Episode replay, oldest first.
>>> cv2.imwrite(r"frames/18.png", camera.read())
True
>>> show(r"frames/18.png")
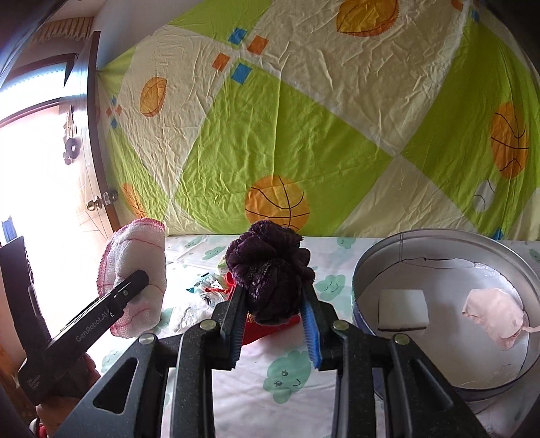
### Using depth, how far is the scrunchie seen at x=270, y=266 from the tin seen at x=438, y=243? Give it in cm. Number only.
31

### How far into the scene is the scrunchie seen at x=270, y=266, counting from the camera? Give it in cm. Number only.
11

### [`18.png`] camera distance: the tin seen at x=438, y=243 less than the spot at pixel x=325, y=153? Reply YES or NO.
YES.

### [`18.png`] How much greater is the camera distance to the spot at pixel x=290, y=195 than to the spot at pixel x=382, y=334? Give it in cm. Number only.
24

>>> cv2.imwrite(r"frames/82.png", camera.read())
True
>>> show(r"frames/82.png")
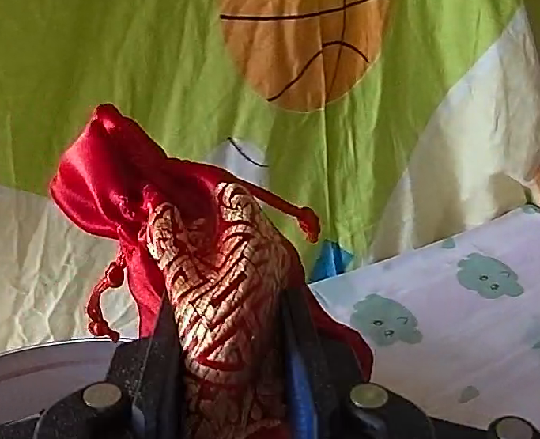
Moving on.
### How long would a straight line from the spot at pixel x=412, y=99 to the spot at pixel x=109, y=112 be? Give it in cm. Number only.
29

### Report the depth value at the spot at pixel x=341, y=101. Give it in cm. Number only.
35

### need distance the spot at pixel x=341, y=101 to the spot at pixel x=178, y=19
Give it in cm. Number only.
13

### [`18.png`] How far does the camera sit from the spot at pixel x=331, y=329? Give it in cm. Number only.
7

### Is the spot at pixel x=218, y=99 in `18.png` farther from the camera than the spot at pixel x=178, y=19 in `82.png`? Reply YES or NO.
YES.

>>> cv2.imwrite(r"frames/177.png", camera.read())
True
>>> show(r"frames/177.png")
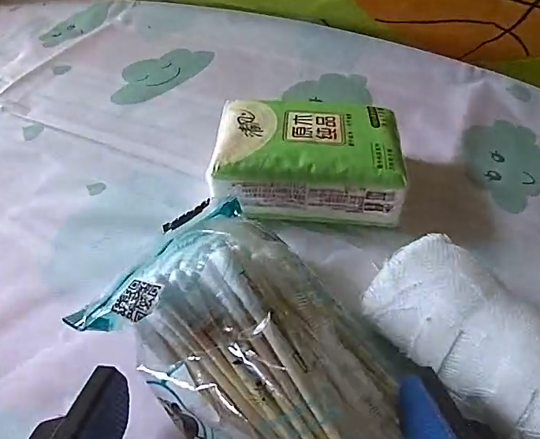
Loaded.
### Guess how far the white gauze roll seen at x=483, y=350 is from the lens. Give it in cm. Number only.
11

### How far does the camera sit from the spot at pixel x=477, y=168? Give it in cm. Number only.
20

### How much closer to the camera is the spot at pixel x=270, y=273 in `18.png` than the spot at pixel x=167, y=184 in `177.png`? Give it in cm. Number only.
9

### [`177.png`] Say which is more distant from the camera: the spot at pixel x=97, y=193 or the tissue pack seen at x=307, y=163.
spot at pixel x=97, y=193

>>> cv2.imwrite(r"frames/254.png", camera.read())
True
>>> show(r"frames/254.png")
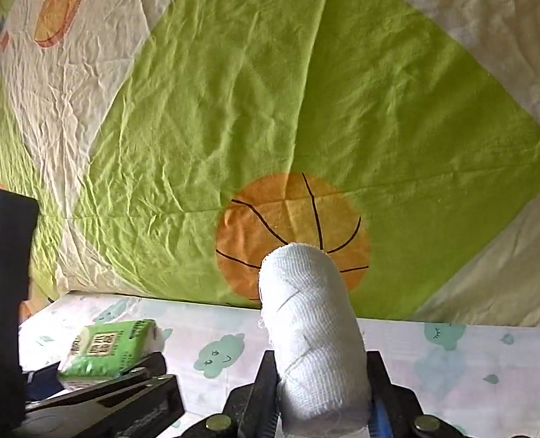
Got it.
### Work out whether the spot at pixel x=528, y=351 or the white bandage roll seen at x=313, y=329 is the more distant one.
spot at pixel x=528, y=351

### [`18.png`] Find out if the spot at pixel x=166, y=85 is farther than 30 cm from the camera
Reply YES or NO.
YES.

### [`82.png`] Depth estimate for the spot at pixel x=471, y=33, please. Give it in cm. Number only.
33

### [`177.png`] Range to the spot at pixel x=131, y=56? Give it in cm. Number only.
28

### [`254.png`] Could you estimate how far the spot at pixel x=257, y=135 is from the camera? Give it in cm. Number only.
27

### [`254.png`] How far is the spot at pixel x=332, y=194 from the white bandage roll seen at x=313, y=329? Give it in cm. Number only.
17

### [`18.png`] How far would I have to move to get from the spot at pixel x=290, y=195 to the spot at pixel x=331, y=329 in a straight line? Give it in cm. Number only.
36

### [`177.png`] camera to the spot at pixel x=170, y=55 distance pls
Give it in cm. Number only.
28

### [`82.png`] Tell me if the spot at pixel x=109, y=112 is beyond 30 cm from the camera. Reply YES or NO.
NO.

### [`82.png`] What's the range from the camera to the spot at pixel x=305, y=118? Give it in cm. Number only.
35

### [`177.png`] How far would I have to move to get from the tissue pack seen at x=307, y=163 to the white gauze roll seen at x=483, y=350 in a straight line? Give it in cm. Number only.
8

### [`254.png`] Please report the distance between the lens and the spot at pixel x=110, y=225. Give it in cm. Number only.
37

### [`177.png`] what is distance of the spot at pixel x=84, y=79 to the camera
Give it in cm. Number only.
26

